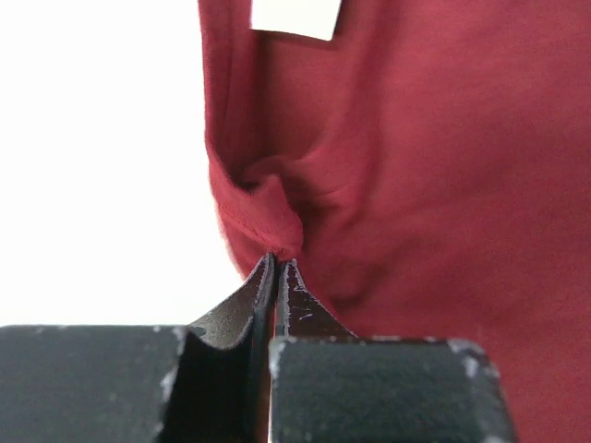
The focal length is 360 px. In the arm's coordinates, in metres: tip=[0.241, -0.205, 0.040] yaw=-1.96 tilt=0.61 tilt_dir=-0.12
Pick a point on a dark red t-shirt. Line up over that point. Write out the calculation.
Dark red t-shirt: pixel (407, 154)
Going straight down, the gripper lands at: (287, 252)
Offset right in the image ≈ 0.050 m
Offset up in the image ≈ 0.044 m
Image right, in the arm's axes = (cos(yaw), sin(yaw)) = (cos(-1.96), sin(-1.96)) = (-0.379, -0.925)
Image up, in the arm's axes = (-sin(yaw), cos(yaw)) = (0.925, -0.379)
Move = offset right × image right + offset up × image up = 0.050 × (-0.379, -0.925) + 0.044 × (0.925, -0.379) = (0.022, -0.063) m
New position = tip + move = (0.241, -0.205) + (0.022, -0.063) = (0.263, -0.268) m
Length of the move = √(0.022² + (-0.063)²) = 0.067 m
Lined up already (within 0.02 m)? 0.067 ≥ 0.02, so no
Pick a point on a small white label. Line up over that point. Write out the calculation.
Small white label: pixel (302, 17)
Going straight down, the gripper lands at: (287, 252)
Offset right in the image ≈ 0.003 m
Offset up in the image ≈ 0.098 m
Image right, in the arm's axes = (cos(yaw), sin(yaw)) = (cos(-1.96), sin(-1.96)) = (-0.379, -0.925)
Image up, in the arm's axes = (-sin(yaw), cos(yaw)) = (0.925, -0.379)
Move = offset right × image right + offset up × image up = 0.003 × (-0.379, -0.925) + 0.098 × (0.925, -0.379) = (0.090, -0.040) m
New position = tip + move = (0.241, -0.205) + (0.090, -0.040) = (0.331, -0.245) m
Length of the move = √(0.090² + (-0.040)²) = 0.098 m
Lined up already (within 0.02 m)? 0.098 ≥ 0.02, so no
